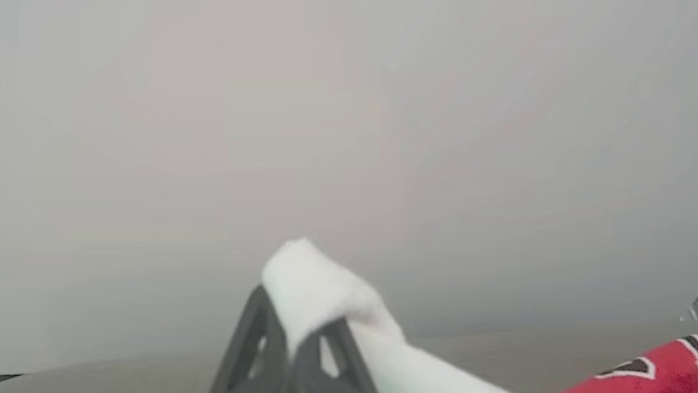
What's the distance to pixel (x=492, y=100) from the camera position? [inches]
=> Roughly 22.5 inches from the viewpoint.
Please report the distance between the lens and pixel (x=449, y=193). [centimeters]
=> Estimated at 64.9 centimeters.
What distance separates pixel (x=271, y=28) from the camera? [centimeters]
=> I'd say 46.9 centimeters.
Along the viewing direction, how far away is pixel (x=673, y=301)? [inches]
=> About 34.0 inches.
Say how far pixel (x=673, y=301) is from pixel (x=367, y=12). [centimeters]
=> Best guess: 65.3 centimeters.
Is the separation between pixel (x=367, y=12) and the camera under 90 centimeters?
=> yes
